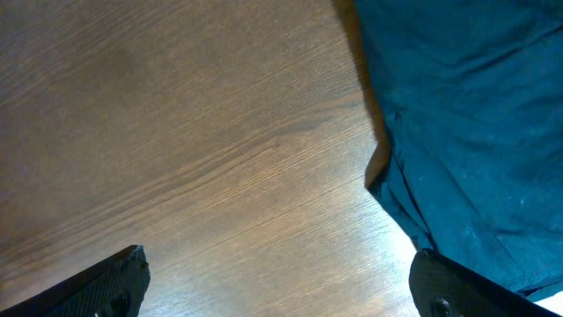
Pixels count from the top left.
depth from camera for the point at (241, 43)
Measure in millimeters. Answer: 299
Distance from the point at (398, 171) to the point at (230, 121) (millimeters)? Answer: 188
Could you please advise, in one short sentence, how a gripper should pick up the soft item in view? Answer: Pinch a raised fold or edge of the fabric gently and lift it slowly.
Estimate the real-world distance between the blue garment at (466, 115) and the point at (241, 43). Measure in millimeters. Answer: 239
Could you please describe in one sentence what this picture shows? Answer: A dark blue, slightly wrinkled piece of fabric lies on the right side of a brown wood-grain surface, with two black gripper fingertips visible at the bottom corners.
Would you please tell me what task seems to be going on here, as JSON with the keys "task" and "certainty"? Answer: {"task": "handling a piece of cloth on a wooden surface, possibly to fold or move it", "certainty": "medium"}
